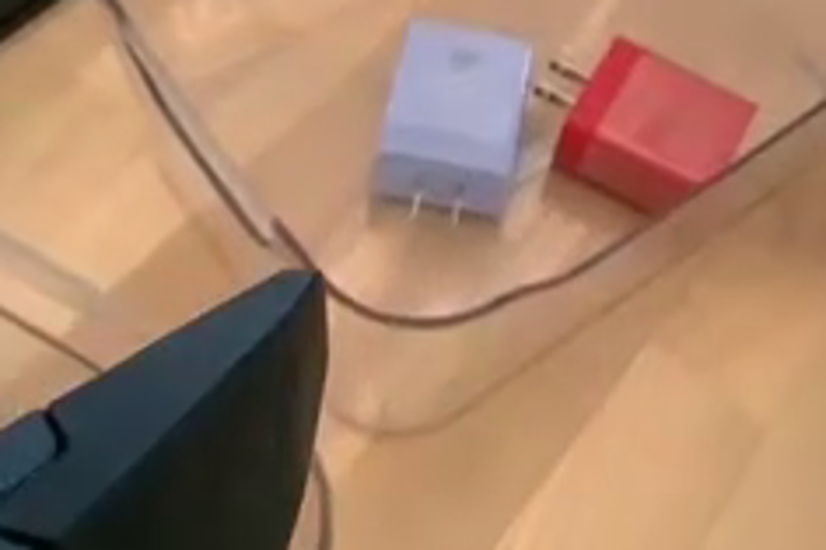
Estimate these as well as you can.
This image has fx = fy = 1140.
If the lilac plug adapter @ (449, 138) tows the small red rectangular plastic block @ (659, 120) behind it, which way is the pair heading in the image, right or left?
left

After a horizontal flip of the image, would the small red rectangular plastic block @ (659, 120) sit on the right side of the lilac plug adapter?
no

